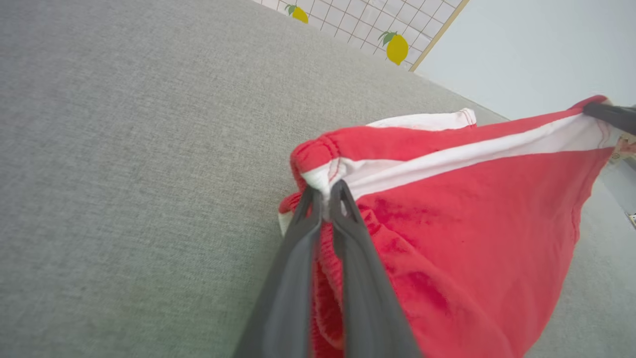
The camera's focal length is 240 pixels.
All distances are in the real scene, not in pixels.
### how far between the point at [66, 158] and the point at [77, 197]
Roughly 24mm in a straight line.

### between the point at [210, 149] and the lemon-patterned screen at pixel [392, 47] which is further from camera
The lemon-patterned screen at pixel [392, 47], by depth.

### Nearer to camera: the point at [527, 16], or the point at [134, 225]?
That would be the point at [134, 225].

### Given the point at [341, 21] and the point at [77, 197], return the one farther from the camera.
The point at [341, 21] is more distant.

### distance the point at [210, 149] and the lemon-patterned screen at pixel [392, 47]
Around 816mm.

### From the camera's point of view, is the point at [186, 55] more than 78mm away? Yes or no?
yes

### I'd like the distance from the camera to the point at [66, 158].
The point at [66, 158] sits about 121mm away.

